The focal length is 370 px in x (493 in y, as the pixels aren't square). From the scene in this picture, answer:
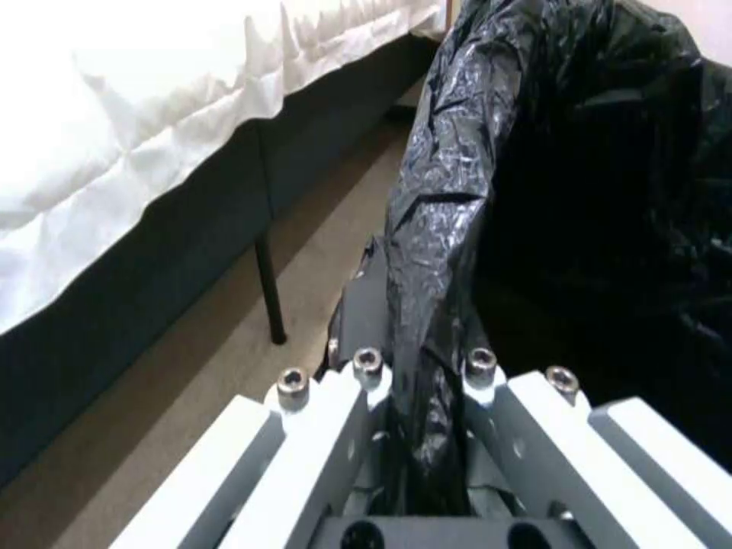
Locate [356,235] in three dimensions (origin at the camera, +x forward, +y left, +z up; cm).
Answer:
(91.2, 2.8, 7.6)

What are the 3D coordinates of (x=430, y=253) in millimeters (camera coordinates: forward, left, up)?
(101, -17, 5)

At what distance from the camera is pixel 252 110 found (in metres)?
0.412

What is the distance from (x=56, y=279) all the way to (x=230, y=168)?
23.1 centimetres

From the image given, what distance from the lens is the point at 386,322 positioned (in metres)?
0.109

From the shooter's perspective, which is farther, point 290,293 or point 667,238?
point 290,293

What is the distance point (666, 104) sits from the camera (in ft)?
0.506

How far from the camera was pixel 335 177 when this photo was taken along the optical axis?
3.705 feet

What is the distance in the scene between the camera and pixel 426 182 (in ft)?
0.367

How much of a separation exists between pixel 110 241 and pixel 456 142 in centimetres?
27.6

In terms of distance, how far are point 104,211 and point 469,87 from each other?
0.889ft

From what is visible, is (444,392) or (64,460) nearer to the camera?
(444,392)

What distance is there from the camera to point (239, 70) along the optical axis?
1.232ft

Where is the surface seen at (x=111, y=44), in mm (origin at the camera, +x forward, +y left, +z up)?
(260, 180, 122)

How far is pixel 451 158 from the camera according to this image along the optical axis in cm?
11.4

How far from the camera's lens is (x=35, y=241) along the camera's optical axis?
23.5 cm

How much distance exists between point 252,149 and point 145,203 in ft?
0.639

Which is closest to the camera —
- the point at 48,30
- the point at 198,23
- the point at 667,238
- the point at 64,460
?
the point at 667,238

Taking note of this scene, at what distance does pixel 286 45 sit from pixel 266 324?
0.405m

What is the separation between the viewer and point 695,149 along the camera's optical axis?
0.158 metres

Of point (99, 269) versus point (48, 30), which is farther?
point (99, 269)

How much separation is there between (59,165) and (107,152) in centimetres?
3.4

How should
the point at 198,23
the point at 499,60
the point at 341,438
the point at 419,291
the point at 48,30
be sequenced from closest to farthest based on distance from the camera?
the point at 341,438 < the point at 419,291 < the point at 499,60 < the point at 48,30 < the point at 198,23
